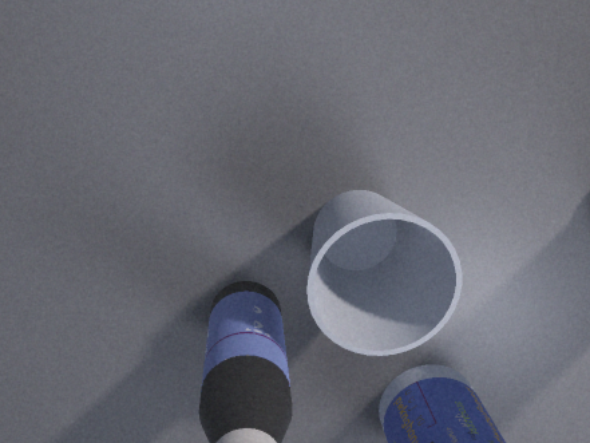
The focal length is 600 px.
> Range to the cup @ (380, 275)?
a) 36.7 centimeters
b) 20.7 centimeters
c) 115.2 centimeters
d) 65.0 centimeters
a)
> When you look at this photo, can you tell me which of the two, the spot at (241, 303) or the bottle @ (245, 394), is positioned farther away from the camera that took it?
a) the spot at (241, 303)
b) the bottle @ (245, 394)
a)
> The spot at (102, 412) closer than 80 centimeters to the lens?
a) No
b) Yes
b)
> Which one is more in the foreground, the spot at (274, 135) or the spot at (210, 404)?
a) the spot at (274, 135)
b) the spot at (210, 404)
b)
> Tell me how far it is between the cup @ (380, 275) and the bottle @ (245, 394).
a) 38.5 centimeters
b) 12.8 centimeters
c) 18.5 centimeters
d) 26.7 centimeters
b)
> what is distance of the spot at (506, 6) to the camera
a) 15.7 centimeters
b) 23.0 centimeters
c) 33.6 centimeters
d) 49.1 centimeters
c)
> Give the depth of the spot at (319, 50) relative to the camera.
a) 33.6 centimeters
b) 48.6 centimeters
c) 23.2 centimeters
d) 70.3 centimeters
a)
